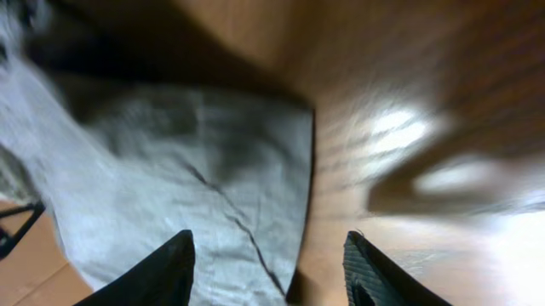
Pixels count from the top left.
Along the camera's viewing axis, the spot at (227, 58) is 10.1 centimeters out.
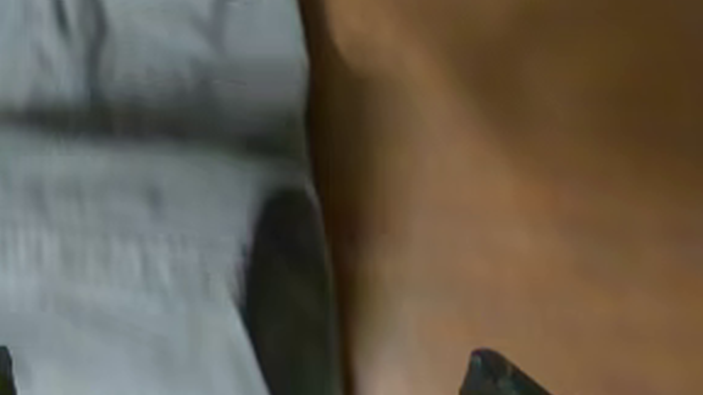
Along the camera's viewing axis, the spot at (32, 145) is 19.6 centimeters out.
